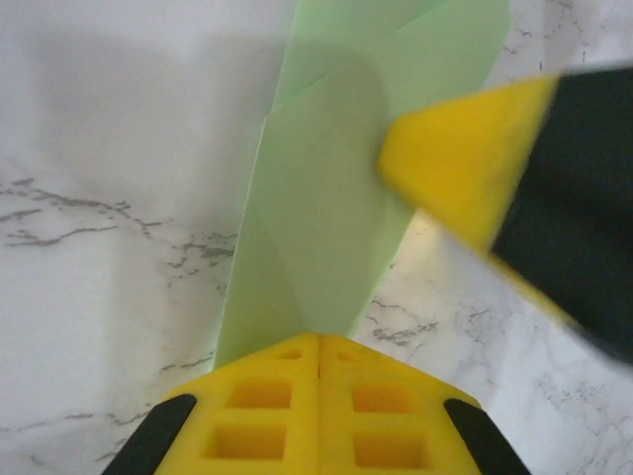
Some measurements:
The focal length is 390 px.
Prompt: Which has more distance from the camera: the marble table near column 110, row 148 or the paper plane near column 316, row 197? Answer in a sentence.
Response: Between the paper plane near column 316, row 197 and the marble table near column 110, row 148, the more distant from the lens is the paper plane.

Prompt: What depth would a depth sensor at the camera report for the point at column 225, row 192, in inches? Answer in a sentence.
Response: Measured from the camera, the point at column 225, row 192 is 3.1 inches away.

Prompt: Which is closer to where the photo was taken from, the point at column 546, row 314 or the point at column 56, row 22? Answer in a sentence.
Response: Between the point at column 56, row 22 and the point at column 546, row 314, the nearer to the camera turns out to be the point at column 56, row 22.

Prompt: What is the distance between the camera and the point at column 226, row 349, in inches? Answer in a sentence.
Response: The z-distance from the camera to the point at column 226, row 349 is 3.2 inches.

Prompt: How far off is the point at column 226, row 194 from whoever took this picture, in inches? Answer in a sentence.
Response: The point at column 226, row 194 has a depth from the camera of 3.1 inches.

